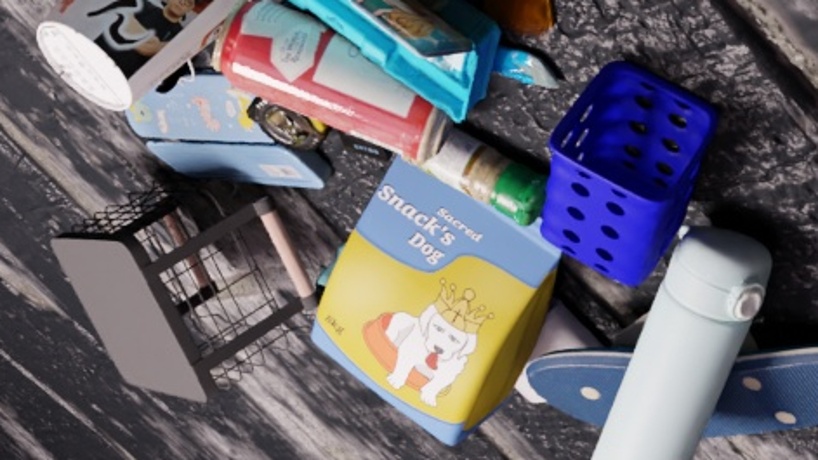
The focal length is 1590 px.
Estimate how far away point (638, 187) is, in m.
0.98
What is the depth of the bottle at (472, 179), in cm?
116.0
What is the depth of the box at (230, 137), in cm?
136.7
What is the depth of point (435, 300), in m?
1.19
